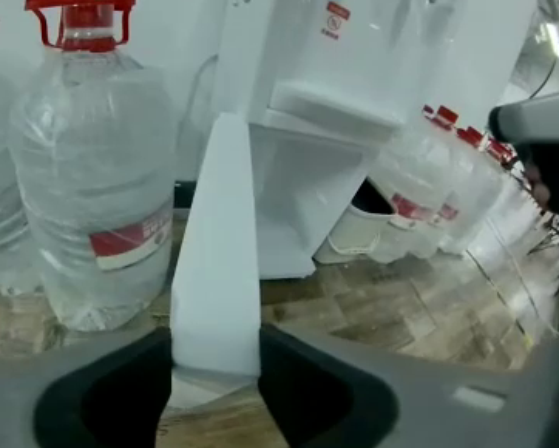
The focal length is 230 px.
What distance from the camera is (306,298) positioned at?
606 millimetres

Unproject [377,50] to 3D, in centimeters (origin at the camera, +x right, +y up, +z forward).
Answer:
(15.3, 24.1, 28.9)

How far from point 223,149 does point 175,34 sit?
38.8 cm

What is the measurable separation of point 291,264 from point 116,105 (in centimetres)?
50.8

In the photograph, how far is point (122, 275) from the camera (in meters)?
0.330

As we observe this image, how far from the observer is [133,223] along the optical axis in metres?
0.280

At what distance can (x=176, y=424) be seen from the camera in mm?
309

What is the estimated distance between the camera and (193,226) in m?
0.122

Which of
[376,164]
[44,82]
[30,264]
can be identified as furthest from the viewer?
[376,164]

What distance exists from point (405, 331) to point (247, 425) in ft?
1.715

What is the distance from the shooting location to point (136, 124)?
0.718 ft

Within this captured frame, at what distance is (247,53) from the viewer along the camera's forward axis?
254 mm

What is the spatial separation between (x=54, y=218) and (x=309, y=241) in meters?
0.536

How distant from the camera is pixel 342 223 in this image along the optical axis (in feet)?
1.998

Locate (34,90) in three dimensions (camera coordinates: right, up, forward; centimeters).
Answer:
(-24.4, 14.4, 13.4)

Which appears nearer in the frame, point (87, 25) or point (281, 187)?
point (87, 25)

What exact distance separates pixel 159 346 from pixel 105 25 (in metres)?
0.331

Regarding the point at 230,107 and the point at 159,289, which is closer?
the point at 230,107

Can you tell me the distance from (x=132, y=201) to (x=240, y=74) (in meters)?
0.230

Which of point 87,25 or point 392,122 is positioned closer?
point 87,25

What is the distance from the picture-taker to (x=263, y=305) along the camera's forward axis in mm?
547

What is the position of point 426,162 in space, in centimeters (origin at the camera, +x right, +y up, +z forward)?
(39.2, 15.3, 58.6)

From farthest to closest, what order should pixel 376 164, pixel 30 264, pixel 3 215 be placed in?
pixel 376 164 → pixel 30 264 → pixel 3 215
